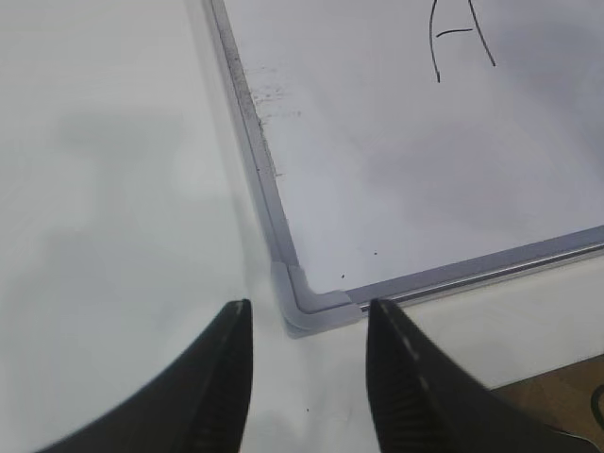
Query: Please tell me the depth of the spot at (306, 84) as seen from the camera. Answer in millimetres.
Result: 372 mm.
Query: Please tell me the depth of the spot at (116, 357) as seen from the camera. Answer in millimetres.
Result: 274 mm.
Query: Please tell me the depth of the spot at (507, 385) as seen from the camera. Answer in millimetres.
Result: 278 mm.
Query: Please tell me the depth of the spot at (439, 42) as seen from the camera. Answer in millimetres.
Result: 398 mm.
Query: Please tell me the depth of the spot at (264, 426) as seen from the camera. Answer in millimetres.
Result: 259 mm.
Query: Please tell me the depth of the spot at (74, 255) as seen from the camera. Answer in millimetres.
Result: 303 mm.
